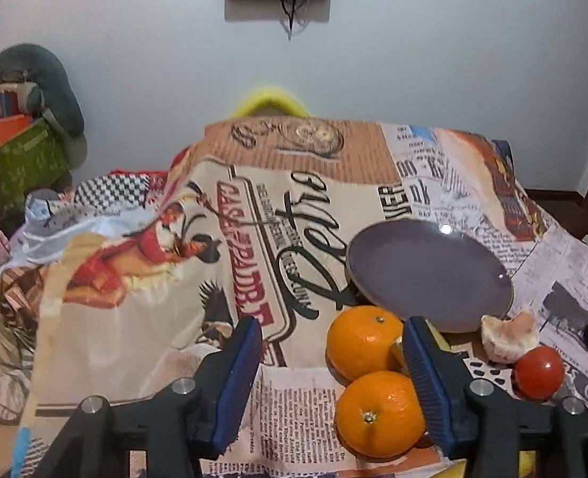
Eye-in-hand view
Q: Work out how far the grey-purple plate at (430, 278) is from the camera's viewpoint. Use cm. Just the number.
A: 34.0
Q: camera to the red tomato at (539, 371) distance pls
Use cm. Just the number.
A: 19.7
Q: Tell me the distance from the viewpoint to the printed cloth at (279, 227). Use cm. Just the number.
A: 41.7
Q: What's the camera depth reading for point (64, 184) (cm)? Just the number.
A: 132.1
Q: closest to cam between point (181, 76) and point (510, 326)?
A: point (510, 326)
